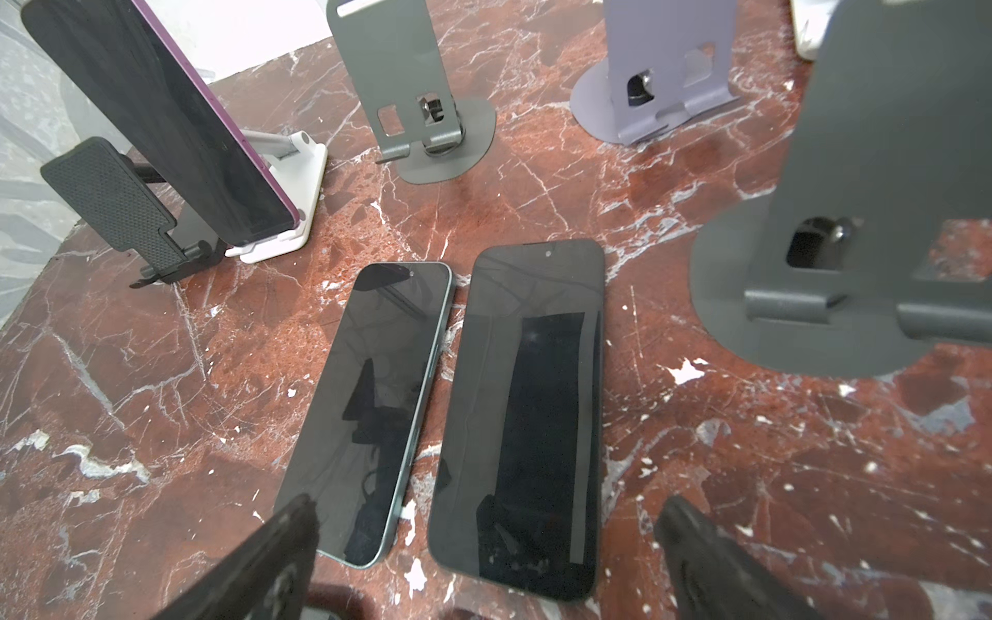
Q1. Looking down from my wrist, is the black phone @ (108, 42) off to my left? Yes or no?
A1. Yes.

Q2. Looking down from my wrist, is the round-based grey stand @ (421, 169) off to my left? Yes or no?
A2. Yes.

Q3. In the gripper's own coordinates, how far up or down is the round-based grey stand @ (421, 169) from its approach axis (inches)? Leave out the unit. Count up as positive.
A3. 2.3

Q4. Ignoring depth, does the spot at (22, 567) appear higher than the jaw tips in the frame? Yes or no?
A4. No.

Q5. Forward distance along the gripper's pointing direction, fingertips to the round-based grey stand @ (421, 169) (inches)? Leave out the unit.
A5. 8.7

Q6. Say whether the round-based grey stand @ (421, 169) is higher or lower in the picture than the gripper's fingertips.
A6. Higher.

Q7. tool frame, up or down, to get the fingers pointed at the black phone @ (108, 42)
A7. up

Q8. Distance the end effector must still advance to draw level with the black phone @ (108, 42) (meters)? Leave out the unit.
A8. 0.170

